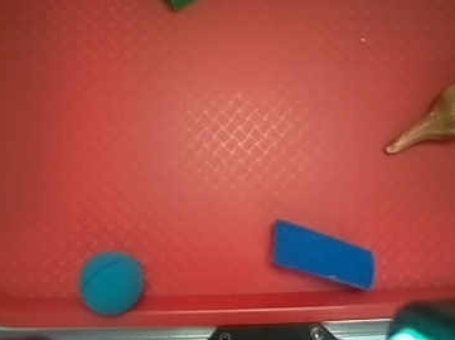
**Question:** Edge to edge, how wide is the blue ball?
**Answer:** Approx. 1.7in.

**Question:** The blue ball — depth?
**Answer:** Approx. 10.7in.

